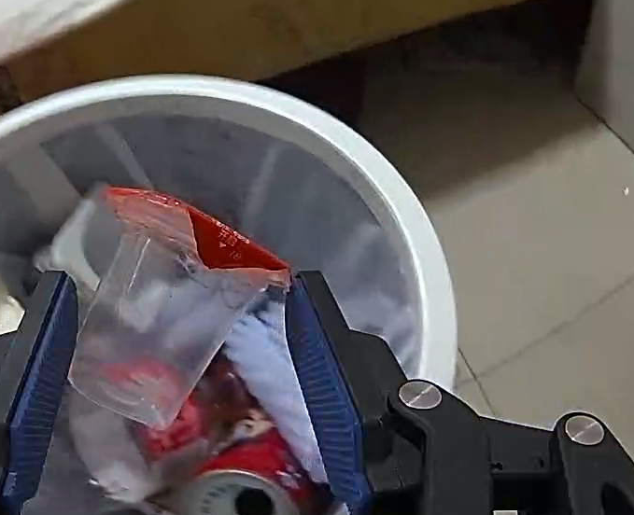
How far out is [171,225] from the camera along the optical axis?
10.9 cm

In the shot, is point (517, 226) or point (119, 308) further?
point (517, 226)

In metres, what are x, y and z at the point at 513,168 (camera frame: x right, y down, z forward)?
(0.324, -0.130, 0.896)

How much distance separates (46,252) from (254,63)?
18.08 inches

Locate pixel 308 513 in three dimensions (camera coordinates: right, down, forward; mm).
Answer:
(2, 97, 204)

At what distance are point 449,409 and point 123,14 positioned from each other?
0.58m

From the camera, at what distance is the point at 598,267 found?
2.589 feet

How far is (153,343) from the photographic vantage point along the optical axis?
0.396 ft

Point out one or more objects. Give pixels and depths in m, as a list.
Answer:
- red torn lid (231,247): 0.109 m
- open bin (414,218): 0.202 m
- red can (236,498): 0.208 m

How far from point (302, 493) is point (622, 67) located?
0.90 meters

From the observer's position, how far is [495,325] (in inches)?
29.46

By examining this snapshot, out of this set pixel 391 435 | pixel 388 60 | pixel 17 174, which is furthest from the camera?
pixel 388 60

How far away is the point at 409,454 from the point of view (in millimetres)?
82

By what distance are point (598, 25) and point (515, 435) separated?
957mm

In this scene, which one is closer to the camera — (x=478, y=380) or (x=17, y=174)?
(x=17, y=174)

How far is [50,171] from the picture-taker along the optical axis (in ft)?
0.84

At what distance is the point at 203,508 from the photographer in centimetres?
21.0

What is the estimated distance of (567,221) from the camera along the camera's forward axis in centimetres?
83.7
